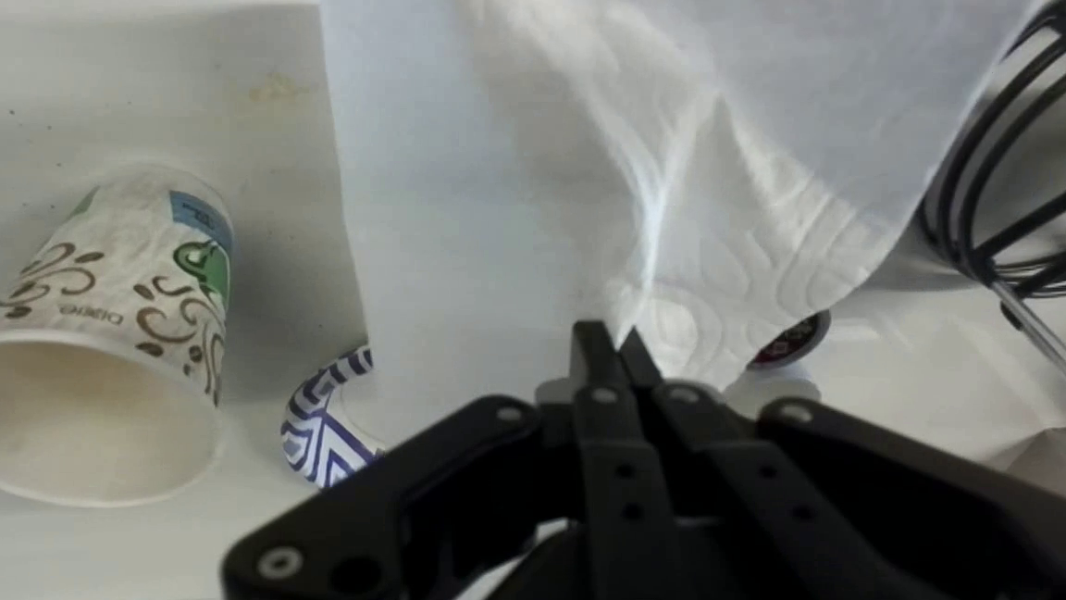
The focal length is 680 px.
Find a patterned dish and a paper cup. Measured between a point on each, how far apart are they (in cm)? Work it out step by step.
Patterned dish: pixel (325, 431), depth ≈ 38.0 cm
Paper cup: pixel (117, 292), depth ≈ 21.5 cm
Offset in the image plane ≈ 8.0 cm
Depth offset = 38.0 - 21.5 = 16.5 cm
Straight-line distance = √(offset in the image plane² + depth offset²) = √(8.0² + 16.5²) = 18.3 cm
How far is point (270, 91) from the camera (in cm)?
26.5
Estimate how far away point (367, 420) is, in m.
0.399
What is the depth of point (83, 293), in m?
0.210
